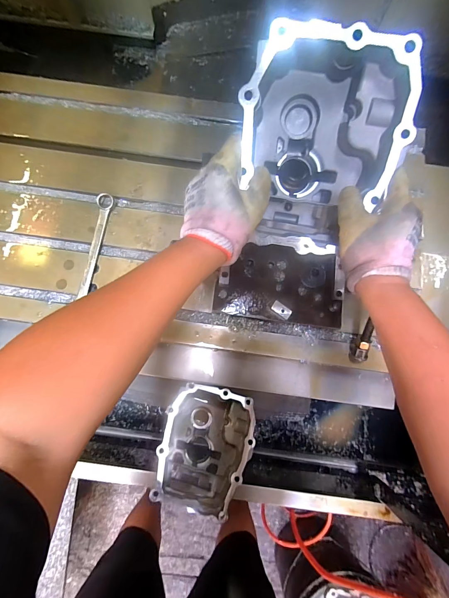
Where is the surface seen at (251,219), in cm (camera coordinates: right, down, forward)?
(3.1, -9.0, 33.1)

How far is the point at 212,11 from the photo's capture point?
3.301 feet

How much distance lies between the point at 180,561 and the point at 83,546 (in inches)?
14.95

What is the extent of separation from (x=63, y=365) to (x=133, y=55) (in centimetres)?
141.3

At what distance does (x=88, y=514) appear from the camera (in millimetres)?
1135

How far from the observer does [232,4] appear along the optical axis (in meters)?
0.981

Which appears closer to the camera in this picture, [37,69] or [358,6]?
[358,6]

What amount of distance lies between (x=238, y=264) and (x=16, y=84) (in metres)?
0.673

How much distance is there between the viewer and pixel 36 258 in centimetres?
58.4

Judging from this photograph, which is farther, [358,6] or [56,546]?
[358,6]

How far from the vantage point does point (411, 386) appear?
0.284 metres

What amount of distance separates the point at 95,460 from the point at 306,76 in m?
0.951

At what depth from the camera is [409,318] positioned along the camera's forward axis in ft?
0.980

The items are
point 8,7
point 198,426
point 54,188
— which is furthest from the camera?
point 8,7

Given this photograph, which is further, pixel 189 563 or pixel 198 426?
pixel 189 563

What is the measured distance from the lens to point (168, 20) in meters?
1.055

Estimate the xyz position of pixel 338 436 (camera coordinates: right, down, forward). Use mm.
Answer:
(375, 452, 953)

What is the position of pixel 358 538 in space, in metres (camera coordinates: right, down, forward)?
(0.536, 0.959, 1.160)

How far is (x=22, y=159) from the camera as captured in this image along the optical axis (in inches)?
24.03

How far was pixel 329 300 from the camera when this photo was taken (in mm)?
559

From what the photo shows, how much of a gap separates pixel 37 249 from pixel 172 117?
40.3cm

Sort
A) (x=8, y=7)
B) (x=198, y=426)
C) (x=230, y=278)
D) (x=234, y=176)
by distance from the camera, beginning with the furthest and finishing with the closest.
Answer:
(x=8, y=7) → (x=198, y=426) → (x=230, y=278) → (x=234, y=176)

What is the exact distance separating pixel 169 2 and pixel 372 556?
220.1 centimetres
